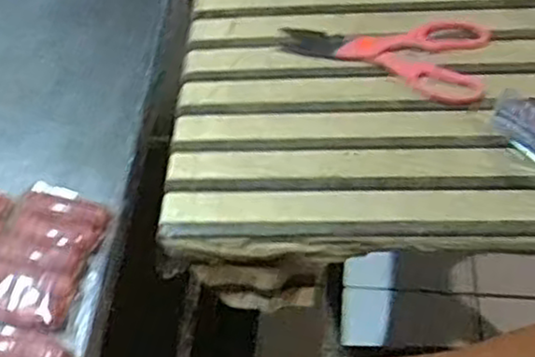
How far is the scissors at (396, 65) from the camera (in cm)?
72.4
